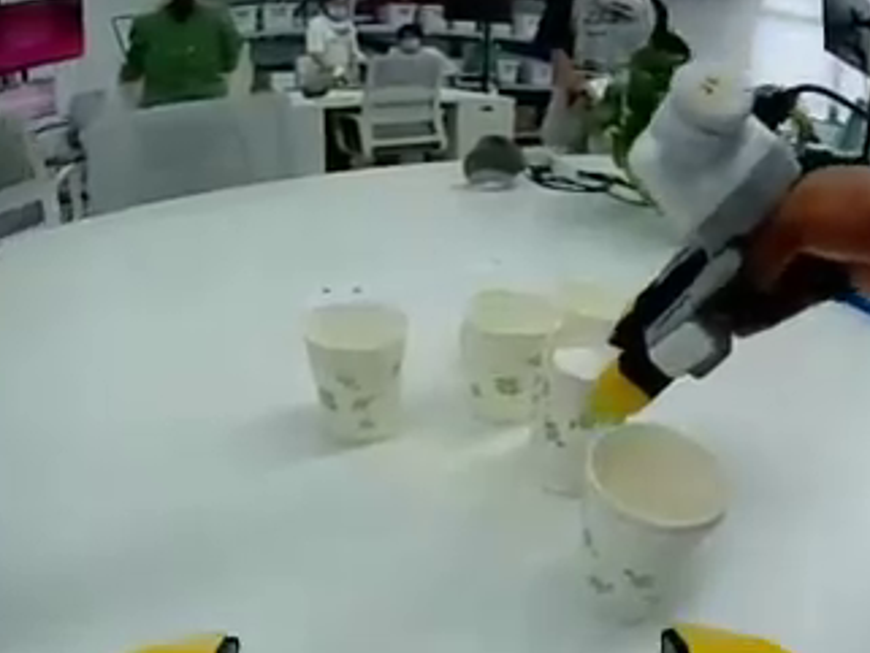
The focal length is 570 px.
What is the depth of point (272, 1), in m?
3.38
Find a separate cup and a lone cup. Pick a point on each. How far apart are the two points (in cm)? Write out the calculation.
Separate cup: at (356, 364), depth ≈ 37.3 cm
Lone cup: at (651, 516), depth ≈ 26.3 cm
Difference across the image ≈ 17.7 cm
Depth difference = 37.3 - 26.3 = 11.0 cm
Total distance = √(difference across the image² + depth difference²) = √(17.7² + 11.0²) = 20.8 cm
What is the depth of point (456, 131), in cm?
284.3
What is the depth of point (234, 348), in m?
0.53
